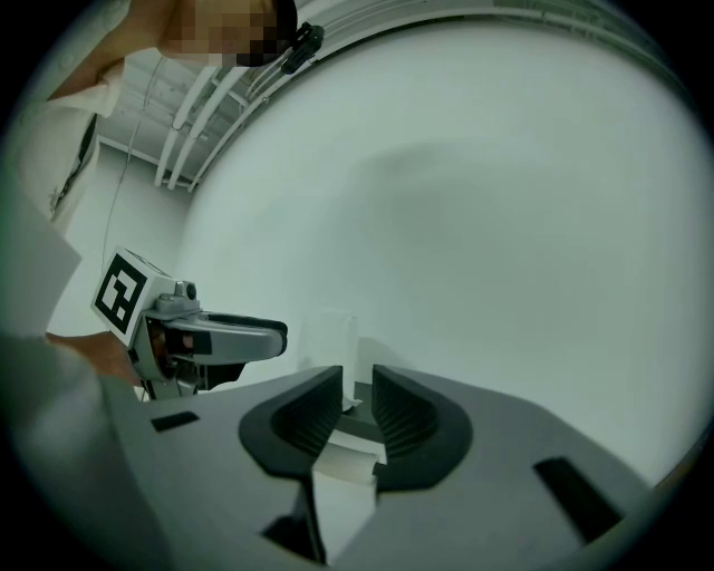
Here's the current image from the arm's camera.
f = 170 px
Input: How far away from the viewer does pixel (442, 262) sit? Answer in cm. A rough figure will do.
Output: Looks like 21 cm.
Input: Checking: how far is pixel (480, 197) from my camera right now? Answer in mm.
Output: The depth is 192 mm.
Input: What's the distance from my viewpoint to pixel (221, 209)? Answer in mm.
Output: The camera is 619 mm from pixel (221, 209).
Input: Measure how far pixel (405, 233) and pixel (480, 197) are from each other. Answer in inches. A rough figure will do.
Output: Roughly 5 in.
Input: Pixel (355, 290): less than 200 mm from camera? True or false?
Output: false
